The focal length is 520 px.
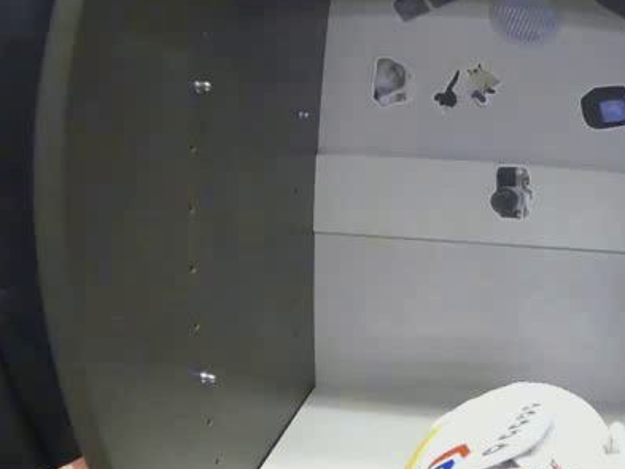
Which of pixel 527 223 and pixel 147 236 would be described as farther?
pixel 527 223

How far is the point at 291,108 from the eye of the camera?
37.6 cm

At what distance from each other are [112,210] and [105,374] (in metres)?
0.070

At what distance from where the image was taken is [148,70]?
7.81 inches

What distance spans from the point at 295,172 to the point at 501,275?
0.199 meters

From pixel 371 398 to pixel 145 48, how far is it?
380 mm

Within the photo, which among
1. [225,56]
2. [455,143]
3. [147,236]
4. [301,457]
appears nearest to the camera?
[147,236]

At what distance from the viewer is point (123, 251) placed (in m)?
0.197

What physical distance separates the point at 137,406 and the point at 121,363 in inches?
1.01

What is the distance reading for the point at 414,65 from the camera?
0.425 metres

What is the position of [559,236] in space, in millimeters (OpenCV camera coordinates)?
(204, 0, 399)

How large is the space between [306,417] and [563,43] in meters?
0.432

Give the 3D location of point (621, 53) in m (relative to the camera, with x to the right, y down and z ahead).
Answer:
(0.257, -0.190, 0.372)

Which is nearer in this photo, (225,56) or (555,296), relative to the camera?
(225,56)

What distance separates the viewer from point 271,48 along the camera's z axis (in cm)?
32.2

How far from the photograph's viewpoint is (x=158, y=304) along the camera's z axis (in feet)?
0.732

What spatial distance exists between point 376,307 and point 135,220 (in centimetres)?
29.1

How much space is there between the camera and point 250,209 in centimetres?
32.1

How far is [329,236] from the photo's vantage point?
456 mm

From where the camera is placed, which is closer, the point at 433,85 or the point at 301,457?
the point at 301,457

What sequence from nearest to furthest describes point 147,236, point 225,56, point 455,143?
point 147,236 → point 225,56 → point 455,143

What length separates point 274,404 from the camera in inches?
14.58

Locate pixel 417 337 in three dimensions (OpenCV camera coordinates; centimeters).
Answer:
(9.1, 10.5, 44.6)
